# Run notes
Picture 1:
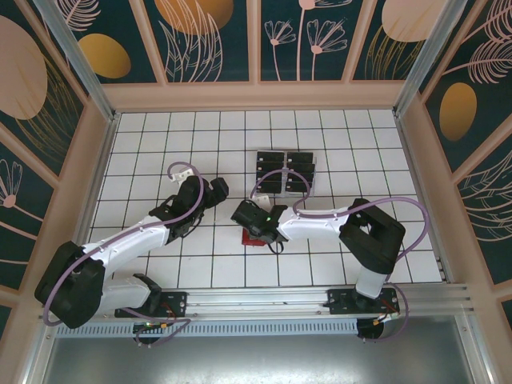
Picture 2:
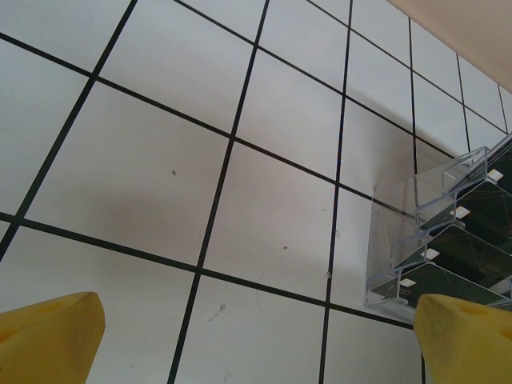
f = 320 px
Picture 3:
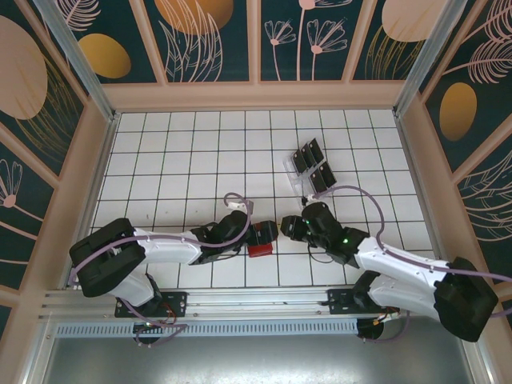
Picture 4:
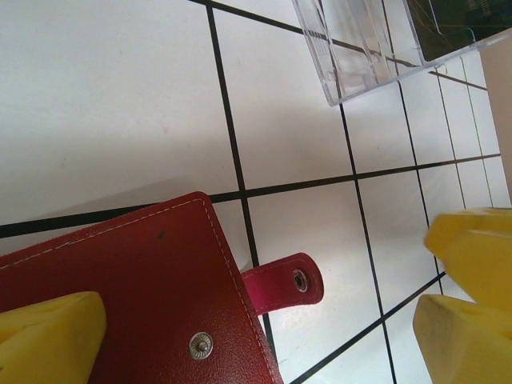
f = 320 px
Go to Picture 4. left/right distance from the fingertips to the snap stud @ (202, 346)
It comes to 2.0 cm left.
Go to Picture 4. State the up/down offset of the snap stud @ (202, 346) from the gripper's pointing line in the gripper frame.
Jog 2.5 cm down.
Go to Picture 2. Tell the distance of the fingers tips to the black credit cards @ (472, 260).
approx 21.0 cm
